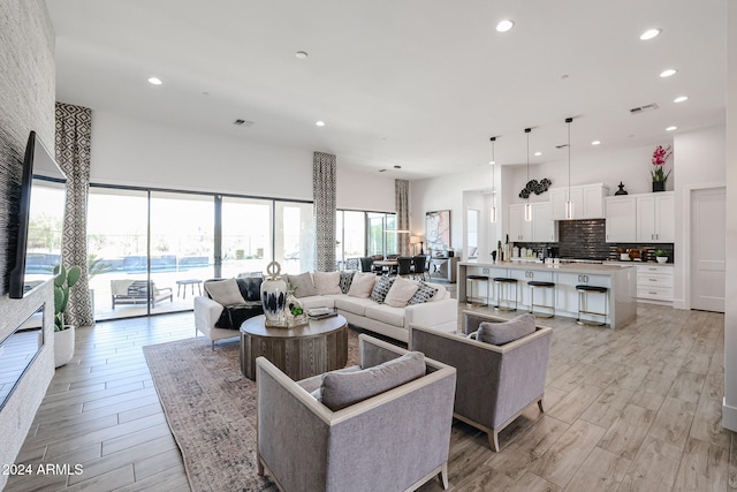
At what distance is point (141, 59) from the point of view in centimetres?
378

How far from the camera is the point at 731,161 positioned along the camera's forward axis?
2.38 m

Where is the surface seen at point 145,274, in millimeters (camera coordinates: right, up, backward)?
(-4019, -519, -6066)

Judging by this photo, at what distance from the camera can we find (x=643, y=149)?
288 inches

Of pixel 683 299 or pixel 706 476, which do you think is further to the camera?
pixel 683 299

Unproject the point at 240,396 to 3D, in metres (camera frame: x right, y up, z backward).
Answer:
(-1.14, -1.33, -2.97)

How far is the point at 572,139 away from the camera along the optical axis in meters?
6.73

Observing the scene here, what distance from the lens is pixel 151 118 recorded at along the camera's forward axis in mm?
5621

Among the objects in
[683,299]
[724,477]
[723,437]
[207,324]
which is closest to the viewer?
[724,477]

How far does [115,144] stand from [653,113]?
8687 mm

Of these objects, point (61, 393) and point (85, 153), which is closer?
point (61, 393)

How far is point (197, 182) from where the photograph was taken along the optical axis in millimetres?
6336

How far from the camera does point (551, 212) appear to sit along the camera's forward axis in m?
8.47

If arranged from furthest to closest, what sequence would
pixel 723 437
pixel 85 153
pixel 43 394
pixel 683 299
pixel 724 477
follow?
1. pixel 683 299
2. pixel 85 153
3. pixel 43 394
4. pixel 723 437
5. pixel 724 477

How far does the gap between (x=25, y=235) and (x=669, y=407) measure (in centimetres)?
480

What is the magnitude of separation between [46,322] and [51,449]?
1.37 metres

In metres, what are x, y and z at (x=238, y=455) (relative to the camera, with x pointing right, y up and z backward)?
(-0.83, -1.35, -2.17)

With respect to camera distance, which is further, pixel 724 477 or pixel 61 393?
pixel 61 393

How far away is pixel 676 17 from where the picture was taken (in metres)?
3.02

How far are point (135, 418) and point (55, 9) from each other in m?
3.60

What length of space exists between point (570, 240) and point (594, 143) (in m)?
2.50

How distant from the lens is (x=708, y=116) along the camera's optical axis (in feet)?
18.0

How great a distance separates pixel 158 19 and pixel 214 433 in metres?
3.58
